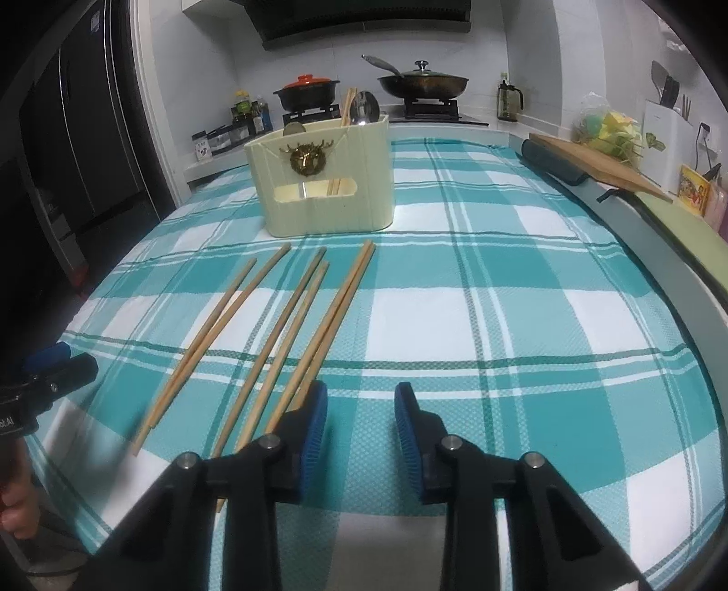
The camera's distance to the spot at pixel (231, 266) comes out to 30.2cm.
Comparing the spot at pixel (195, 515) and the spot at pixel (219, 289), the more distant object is the spot at pixel (219, 289).
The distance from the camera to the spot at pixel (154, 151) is 60.4cm.
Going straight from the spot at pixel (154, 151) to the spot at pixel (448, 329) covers 99.6cm.
